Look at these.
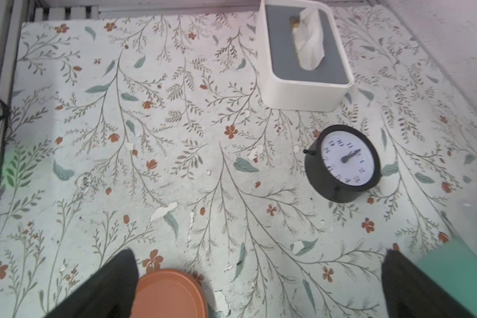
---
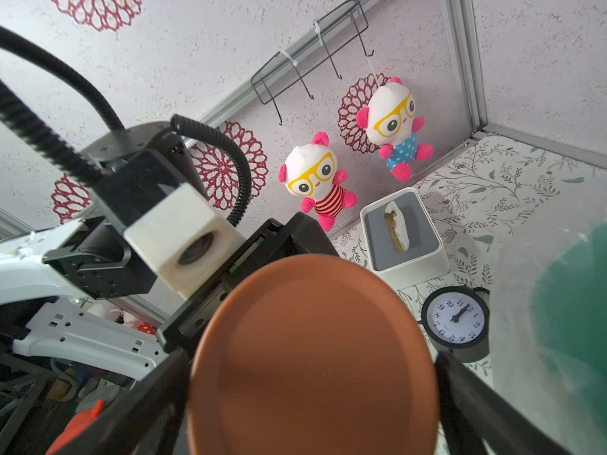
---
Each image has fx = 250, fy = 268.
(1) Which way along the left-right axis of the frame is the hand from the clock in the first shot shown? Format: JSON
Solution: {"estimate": "left"}
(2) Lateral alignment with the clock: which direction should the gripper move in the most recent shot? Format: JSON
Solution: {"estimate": "right"}
